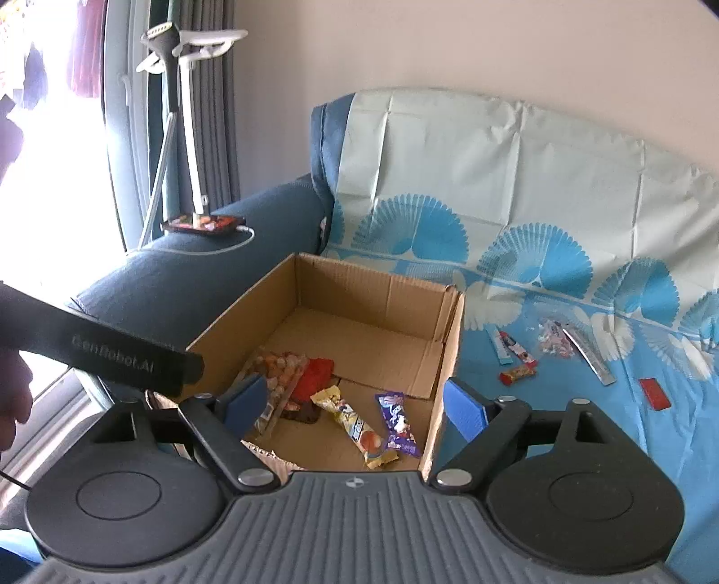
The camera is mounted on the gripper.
### Give me the direct distance from point (564, 186) to the blue patterned cover @ (577, 388). Give it in mm. No need to be exact. Say it as you would aloud.
Four hundred thirty-one millimetres

### Less than 1000 millimetres between the lens and the blue patterned cover @ (577, 388)?
Yes

### How far away does point (566, 244) sit from the point where this was shot (mm)? No need to be exact. Say it as you would aloud.
Six hundred thirty-four millimetres

### I need to know which is nearer the camera, point (226, 58) or point (564, 186).
Point (564, 186)

### Depth estimate for point (183, 557), please. Give it in mm. No need to be exact. Say it as you would aloud.
Thirty-three millimetres

### Estimate the distance between the camera and point (494, 48). Give it in mm. No need to be exact. Say it as you would aloud.
Six hundred eighteen millimetres

